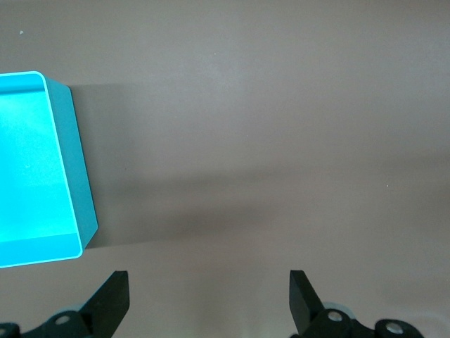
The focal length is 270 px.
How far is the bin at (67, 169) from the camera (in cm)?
47.4
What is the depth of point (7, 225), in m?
0.567
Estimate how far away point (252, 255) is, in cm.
62.6
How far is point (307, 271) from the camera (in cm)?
64.6
